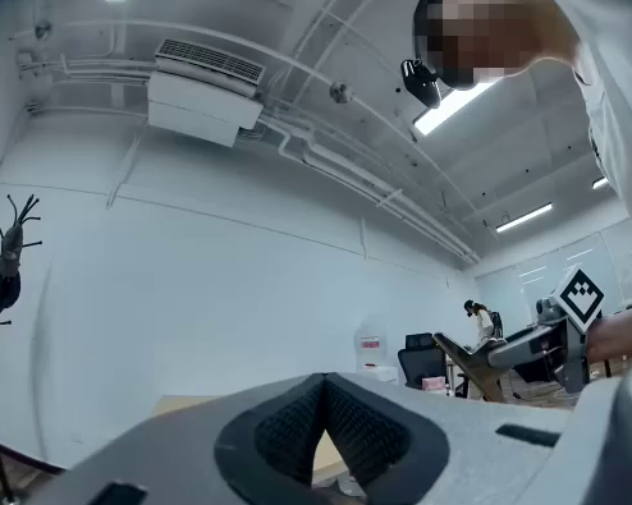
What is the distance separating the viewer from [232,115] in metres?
1.503

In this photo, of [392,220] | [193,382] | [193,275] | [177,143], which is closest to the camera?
[193,382]

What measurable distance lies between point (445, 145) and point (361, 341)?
3269mm

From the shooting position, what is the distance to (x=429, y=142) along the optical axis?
2.658 m

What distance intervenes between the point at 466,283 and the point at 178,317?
603.5cm

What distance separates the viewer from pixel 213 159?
1838 mm

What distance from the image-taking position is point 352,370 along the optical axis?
1.669 meters

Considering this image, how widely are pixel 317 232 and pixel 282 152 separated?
0.902 metres

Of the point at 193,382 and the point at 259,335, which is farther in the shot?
the point at 259,335

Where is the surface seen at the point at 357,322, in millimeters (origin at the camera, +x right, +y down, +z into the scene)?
(446, 747, 1938)

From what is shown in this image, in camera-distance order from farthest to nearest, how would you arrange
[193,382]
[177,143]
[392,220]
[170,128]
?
[392,220], [177,143], [170,128], [193,382]

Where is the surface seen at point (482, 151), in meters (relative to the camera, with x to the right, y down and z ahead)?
(2.812, -1.837, 2.547)

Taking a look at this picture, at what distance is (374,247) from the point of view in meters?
2.612

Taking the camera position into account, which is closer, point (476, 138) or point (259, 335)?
point (259, 335)

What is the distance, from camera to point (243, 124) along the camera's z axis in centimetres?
159.4

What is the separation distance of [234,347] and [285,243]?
1.043 meters

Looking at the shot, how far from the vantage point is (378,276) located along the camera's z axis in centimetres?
241.7

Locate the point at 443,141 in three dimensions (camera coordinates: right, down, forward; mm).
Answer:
(1989, -1836, 2585)

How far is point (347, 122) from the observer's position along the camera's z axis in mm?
2466

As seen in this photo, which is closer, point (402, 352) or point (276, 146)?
point (402, 352)

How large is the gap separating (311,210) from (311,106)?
1.421m

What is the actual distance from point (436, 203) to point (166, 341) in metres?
4.117

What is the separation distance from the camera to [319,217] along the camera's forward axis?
7.466ft
